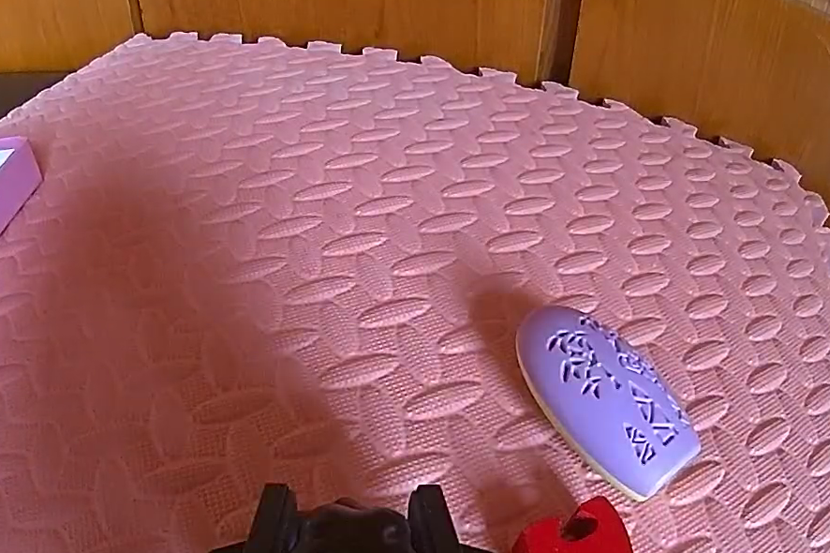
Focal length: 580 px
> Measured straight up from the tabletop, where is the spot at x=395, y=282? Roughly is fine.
It's 0 mm up.
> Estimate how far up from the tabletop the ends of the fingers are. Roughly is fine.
The tips are 39 mm up.
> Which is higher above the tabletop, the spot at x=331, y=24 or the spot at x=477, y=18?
It's the spot at x=477, y=18.
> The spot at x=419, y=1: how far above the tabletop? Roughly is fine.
It's 44 mm up.
